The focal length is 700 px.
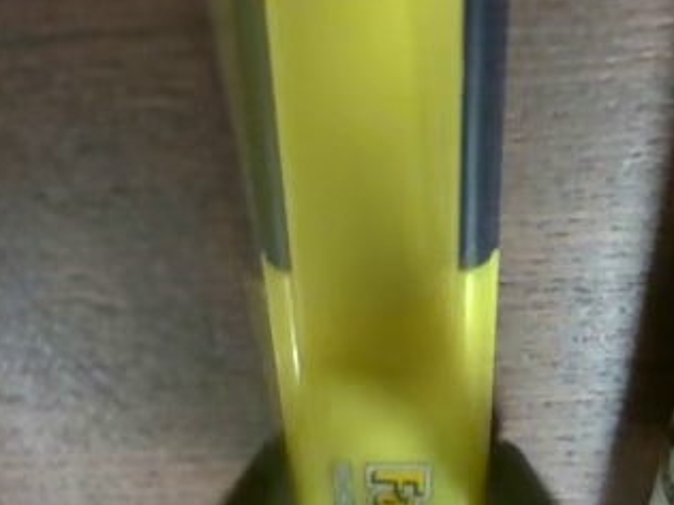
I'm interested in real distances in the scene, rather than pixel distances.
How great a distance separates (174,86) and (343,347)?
1.31 inches

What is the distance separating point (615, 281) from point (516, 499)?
2.8 centimetres

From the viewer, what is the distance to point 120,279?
8.9 centimetres

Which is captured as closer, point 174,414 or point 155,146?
point 155,146

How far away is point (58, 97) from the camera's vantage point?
3.04 inches

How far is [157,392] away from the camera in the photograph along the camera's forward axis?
0.323 feet

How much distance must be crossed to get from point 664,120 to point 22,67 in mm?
69

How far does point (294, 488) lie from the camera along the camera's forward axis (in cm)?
8.2

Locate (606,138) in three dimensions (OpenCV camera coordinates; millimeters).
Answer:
(29, -12, 73)

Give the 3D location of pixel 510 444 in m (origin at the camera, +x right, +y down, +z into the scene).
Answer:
(0.022, 0.024, 0.088)

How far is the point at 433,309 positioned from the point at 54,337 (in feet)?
0.18

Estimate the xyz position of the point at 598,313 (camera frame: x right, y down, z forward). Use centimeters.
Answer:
(3.3, 0.8, 8.5)

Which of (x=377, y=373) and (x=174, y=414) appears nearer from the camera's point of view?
(x=377, y=373)

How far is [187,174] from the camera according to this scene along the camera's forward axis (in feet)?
0.26

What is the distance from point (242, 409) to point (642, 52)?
6.8 cm

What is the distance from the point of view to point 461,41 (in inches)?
2.12

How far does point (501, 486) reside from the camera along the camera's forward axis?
77 mm

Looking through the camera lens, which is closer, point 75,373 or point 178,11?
point 178,11

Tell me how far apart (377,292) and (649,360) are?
1.75 inches

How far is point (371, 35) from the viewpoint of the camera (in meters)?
0.05

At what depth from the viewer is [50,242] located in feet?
0.29
